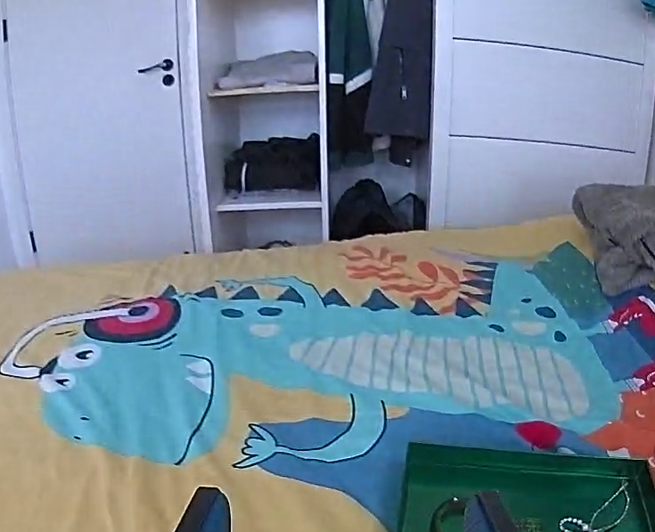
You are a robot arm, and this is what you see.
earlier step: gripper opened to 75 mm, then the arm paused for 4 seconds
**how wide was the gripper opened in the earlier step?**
75 mm

**Can you tell if the yellow dinosaur sheet at (68, 462) is more than 0.42 meters away from the camera?**
Yep

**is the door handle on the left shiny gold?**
no, the door handle is black.

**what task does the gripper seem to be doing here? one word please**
organizing

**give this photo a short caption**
bed with cartoon dinosaur cover

